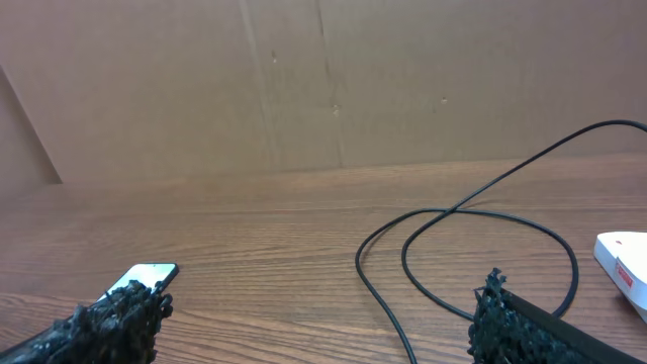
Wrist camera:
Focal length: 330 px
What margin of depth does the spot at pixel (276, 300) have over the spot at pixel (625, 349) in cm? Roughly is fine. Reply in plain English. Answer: Looks like 11 centimeters.
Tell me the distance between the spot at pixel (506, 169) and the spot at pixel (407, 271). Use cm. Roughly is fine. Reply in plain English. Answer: roughly 29 centimeters
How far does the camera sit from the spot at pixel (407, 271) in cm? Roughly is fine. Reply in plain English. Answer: It's 36 centimeters away.
